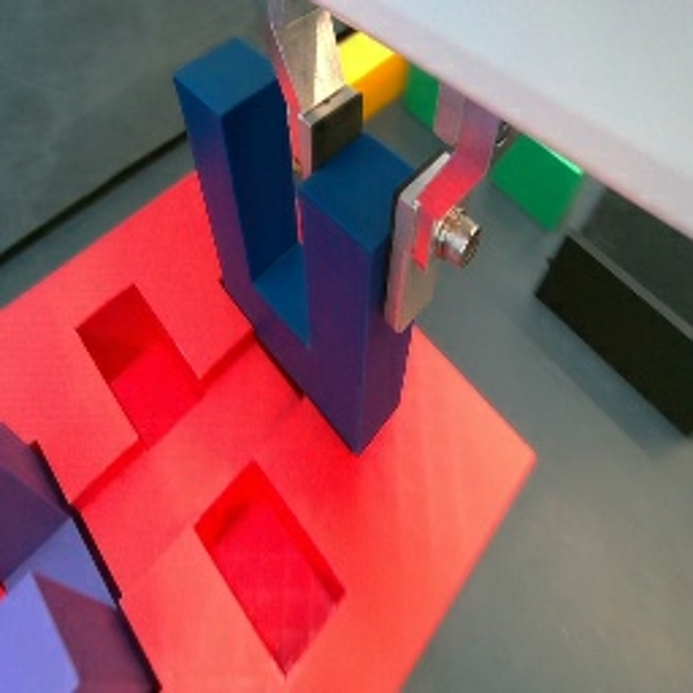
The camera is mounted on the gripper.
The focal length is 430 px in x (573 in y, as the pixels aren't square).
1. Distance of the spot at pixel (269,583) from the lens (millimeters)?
The spot at pixel (269,583) sits about 214mm away.
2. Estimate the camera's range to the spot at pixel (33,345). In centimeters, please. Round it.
Roughly 21cm from the viewpoint.
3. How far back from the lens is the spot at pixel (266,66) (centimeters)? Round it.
Close to 16cm.
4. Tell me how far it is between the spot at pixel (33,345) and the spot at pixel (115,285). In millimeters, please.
Estimated: 44mm.
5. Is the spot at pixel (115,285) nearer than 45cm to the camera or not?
Yes
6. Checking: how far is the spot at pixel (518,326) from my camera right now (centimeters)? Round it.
Around 30cm.
